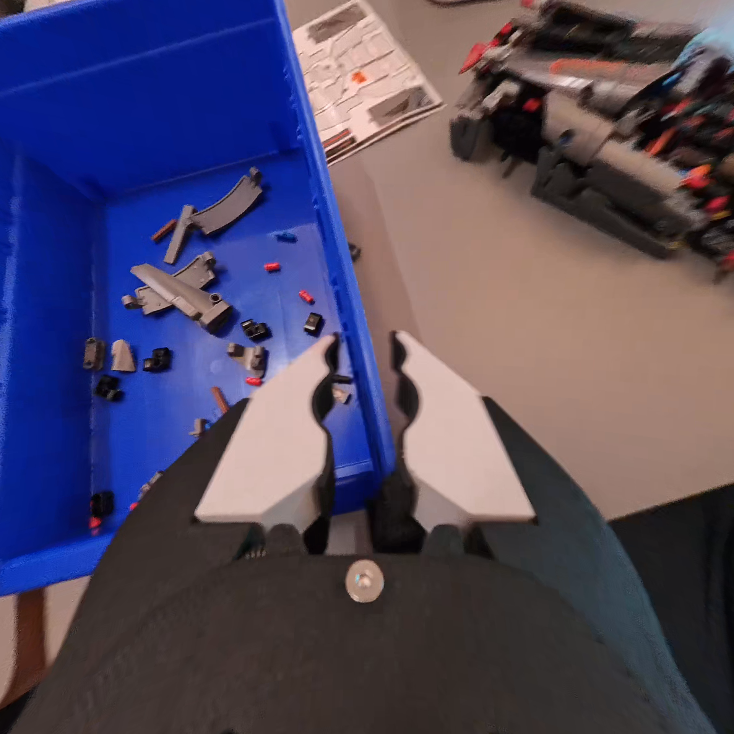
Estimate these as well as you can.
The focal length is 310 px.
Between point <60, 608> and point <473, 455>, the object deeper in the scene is point <60, 608>.
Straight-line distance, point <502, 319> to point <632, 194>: 10.5cm.
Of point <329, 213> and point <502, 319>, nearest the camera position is point <329, 213>.
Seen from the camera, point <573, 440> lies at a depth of 19.1cm.
